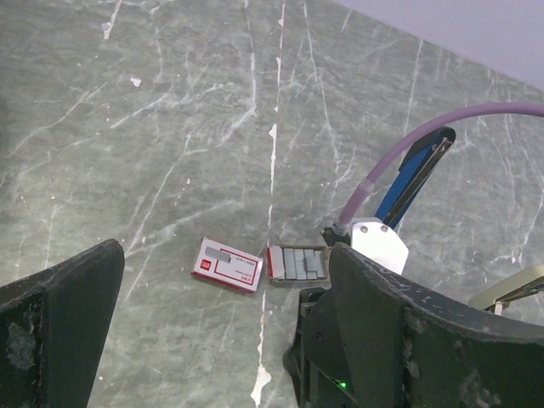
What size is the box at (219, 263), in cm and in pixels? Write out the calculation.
Real size ~ 6.9 cm
Endpoints: (198, 256), (259, 278)
Size in pixels = sqrt((259 - 198)**2 + (278 - 256)**2) = 65 px
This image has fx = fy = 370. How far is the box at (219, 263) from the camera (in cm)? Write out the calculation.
Depth = focal length * real size / size in pixels = 370 * 6.9 / 65 = 39.3 cm
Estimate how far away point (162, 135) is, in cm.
41.9
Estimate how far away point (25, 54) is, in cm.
39.5
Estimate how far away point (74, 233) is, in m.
0.35
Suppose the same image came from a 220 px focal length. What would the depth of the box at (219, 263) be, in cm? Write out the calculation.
Depth = focal length * real size / size in pixels = 220 * 6.9 / 65 = 23.4 cm
